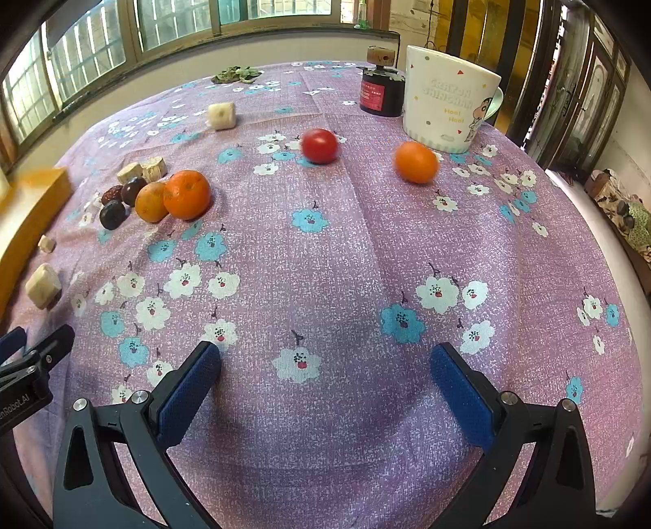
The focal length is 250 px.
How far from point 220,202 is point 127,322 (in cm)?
10.6

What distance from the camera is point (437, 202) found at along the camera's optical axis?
0.554 feet

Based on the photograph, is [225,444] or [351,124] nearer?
[225,444]

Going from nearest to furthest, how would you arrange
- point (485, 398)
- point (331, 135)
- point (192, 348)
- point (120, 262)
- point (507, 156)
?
point (485, 398)
point (192, 348)
point (120, 262)
point (331, 135)
point (507, 156)

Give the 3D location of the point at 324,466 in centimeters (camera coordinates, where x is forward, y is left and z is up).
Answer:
(8.0, -0.1, -8.0)

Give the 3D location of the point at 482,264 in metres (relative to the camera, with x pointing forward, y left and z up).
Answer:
(0.137, -0.102, 0.005)

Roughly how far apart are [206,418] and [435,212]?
187mm

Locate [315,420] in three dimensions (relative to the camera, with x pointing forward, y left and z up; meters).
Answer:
(0.093, 0.003, -0.063)

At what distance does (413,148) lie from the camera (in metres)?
0.161

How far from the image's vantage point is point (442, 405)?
0.093 meters

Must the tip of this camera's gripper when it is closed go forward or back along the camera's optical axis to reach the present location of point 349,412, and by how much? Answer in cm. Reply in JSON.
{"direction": "back", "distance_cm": 3.5}

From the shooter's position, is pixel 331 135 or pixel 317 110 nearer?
pixel 331 135

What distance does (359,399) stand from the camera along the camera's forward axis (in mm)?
98

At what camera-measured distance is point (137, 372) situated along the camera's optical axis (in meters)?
0.099

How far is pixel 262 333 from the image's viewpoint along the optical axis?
116 millimetres

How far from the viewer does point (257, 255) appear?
0.141 m

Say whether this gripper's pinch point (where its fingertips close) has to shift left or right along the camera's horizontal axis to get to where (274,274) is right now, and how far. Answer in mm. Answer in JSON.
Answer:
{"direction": "left", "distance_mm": 28}

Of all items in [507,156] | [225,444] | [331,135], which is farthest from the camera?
[507,156]

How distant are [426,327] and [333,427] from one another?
0.066m

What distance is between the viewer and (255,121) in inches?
9.74

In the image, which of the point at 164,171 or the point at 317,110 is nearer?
the point at 164,171

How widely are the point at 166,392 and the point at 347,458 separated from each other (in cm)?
7.4

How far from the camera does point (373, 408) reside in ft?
0.313

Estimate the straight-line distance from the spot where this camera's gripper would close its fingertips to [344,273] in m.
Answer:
0.037

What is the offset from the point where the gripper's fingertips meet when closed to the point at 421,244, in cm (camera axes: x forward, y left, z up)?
(1.7, -6.0, 5.3)

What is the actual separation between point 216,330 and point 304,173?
13.1cm
